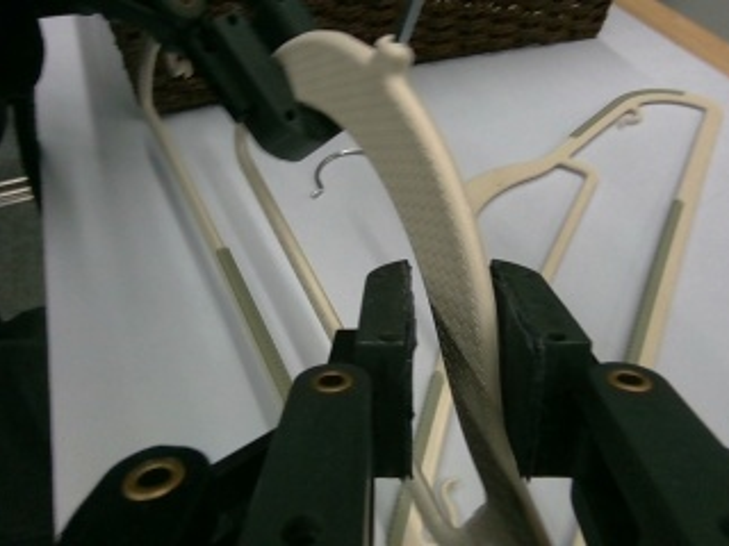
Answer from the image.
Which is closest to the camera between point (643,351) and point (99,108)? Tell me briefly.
Of point (643,351) and point (99,108), nearest the camera position is point (643,351).
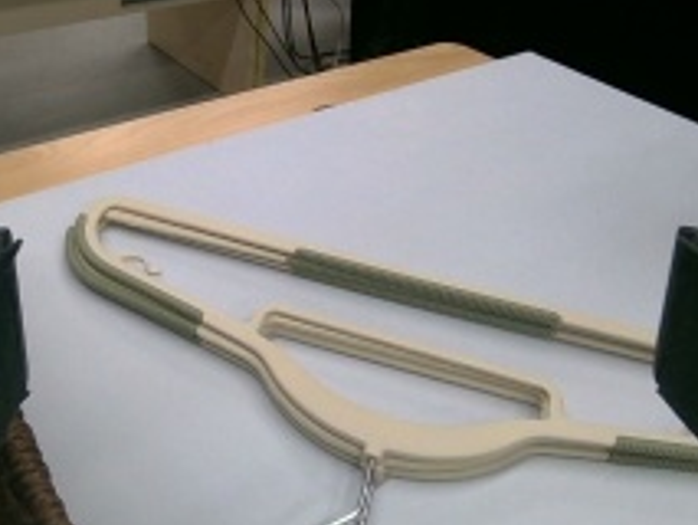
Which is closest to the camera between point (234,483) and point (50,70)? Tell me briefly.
Of point (234,483) and point (50,70), nearest the camera position is point (234,483).
